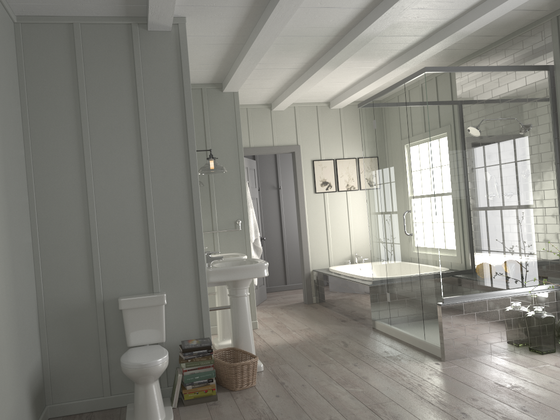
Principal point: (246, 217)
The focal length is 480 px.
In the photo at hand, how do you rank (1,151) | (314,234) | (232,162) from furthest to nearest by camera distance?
(314,234) > (232,162) > (1,151)

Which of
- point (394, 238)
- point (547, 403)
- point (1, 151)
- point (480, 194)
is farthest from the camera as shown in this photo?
point (394, 238)

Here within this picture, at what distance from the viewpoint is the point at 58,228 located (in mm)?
3368

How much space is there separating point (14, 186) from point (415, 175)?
311 cm

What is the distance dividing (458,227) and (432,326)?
86cm

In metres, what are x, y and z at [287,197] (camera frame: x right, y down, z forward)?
(0.68, -0.33, 8.00)

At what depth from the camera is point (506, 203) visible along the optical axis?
4034mm

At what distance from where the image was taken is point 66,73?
11.1 feet

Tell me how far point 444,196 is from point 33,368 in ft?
10.8

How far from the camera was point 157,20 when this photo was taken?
11.0 feet

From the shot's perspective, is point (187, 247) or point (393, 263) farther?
point (393, 263)

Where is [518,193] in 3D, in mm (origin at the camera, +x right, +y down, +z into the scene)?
(2283, -204, 4057)

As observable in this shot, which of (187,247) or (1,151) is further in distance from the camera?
(187,247)

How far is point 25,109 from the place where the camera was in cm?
333

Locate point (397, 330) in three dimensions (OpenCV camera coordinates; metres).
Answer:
(1.45, 1.08, 4.61)

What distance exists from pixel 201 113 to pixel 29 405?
345 centimetres

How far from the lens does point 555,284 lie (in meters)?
4.11

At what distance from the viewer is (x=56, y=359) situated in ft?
11.0

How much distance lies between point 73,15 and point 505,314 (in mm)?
4038

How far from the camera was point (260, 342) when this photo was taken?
4889 millimetres

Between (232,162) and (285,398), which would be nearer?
(285,398)

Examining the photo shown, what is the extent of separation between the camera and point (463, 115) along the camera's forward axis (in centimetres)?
396

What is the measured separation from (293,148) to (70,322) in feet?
13.5
